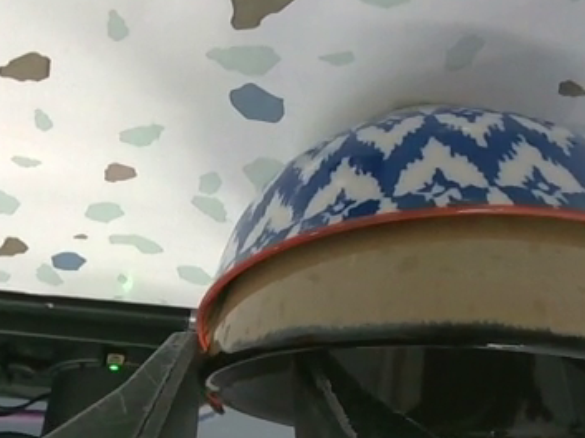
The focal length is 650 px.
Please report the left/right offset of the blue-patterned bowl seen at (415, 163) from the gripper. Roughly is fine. 3cm to the right
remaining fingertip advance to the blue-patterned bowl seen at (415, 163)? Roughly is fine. about 1cm
